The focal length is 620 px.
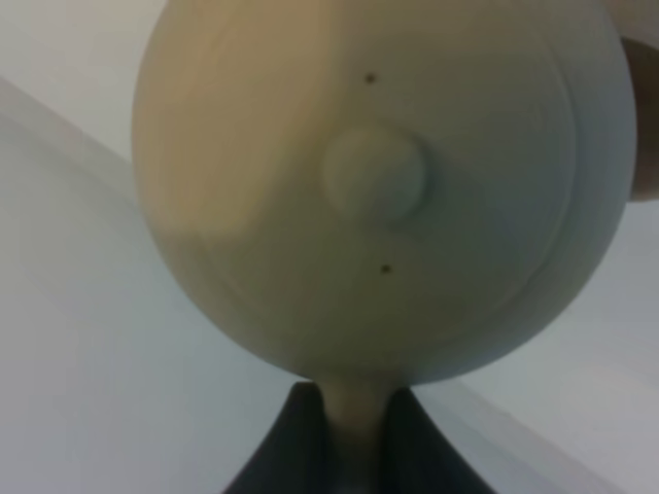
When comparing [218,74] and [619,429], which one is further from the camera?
[619,429]

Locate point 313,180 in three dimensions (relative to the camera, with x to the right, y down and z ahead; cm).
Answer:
(-0.4, -1.2, 10.7)

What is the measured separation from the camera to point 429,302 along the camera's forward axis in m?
0.113

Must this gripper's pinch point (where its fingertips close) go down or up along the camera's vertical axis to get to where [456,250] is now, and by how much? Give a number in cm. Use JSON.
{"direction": "up", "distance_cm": 3.0}

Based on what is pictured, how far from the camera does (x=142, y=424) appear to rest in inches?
14.06

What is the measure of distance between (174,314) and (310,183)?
0.294 metres

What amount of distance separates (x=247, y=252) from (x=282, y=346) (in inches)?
0.77

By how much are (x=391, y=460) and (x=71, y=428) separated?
29.5cm

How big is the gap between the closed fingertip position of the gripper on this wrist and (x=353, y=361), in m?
0.012

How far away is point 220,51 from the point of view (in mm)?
104

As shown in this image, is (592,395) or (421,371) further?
(592,395)

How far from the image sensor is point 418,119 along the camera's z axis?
103 mm

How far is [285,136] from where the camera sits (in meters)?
0.106

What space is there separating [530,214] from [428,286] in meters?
0.022

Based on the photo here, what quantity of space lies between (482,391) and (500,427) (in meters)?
0.040

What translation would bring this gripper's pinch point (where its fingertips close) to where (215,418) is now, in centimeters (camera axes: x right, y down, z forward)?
(-7.5, 7.0, 25.1)

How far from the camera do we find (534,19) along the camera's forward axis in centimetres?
10.0

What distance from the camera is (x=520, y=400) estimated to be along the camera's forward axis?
0.369m

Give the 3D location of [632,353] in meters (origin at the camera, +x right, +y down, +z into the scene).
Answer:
(0.141, 0.049, 0.299)

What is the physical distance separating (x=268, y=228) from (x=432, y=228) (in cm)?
2.9

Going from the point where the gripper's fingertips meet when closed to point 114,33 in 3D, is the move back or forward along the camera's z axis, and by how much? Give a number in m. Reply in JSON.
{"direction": "forward", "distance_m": 0.178}

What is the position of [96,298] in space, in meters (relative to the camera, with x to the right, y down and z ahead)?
(-0.140, 0.028, 0.368)

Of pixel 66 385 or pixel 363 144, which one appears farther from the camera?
pixel 66 385

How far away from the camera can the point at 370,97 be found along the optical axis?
0.337 feet

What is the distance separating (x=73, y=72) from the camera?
0.339 m
